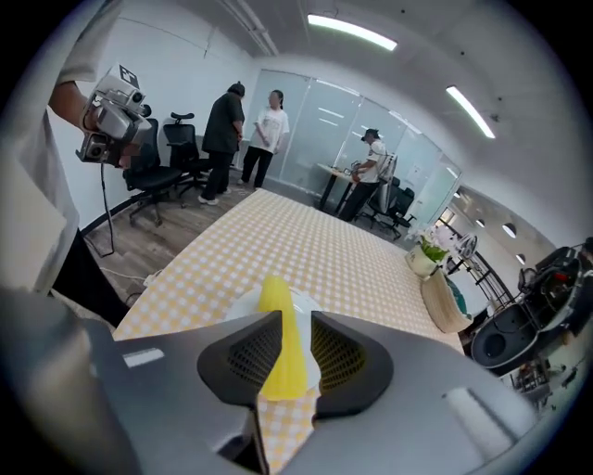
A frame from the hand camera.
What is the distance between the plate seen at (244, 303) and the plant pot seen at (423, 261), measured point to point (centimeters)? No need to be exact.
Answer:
Approximately 58 centimetres
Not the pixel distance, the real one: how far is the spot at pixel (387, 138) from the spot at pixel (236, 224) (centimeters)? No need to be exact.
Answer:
Approximately 341 centimetres
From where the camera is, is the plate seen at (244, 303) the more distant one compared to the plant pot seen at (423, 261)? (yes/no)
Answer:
No
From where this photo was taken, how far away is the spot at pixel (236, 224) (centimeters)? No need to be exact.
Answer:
Approximately 32 centimetres
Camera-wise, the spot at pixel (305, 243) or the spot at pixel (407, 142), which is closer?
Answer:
The spot at pixel (305, 243)
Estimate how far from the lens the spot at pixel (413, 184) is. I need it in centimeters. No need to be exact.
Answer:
Approximately 260 centimetres
